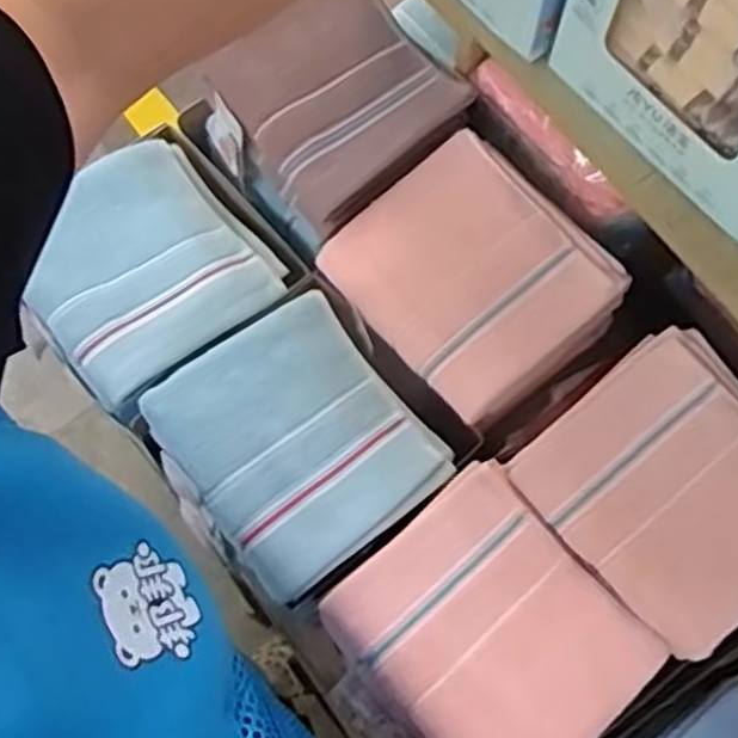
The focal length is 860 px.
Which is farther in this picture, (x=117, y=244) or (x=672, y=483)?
(x=117, y=244)

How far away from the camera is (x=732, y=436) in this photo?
24.07 inches

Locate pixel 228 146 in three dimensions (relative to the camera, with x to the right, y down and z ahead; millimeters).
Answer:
(-122, -194, 746)

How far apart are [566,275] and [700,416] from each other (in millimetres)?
141

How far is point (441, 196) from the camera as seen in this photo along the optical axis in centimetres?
69.8

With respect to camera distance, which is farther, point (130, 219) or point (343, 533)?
point (130, 219)

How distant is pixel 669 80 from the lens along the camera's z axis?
0.571 m

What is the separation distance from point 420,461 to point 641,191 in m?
0.257

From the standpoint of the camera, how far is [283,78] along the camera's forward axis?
0.698 meters

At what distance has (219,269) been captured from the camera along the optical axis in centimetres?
70.4

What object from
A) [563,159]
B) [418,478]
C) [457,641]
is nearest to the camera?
[457,641]

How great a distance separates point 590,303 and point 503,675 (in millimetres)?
273

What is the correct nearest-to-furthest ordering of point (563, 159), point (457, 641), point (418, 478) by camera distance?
point (457, 641) → point (418, 478) → point (563, 159)

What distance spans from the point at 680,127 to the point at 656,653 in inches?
14.03

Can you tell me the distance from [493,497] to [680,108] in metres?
0.294

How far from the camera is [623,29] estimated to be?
1.887 feet

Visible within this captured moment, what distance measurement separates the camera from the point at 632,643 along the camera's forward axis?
585 millimetres

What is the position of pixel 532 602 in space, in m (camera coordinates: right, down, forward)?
(0.113, 0.162, 0.592)

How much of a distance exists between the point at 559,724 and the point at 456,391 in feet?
0.781

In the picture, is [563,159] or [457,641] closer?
[457,641]

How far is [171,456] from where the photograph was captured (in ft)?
2.001

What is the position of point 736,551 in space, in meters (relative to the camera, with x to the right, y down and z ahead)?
(0.253, 0.126, 0.592)

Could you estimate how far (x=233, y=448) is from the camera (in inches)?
24.14
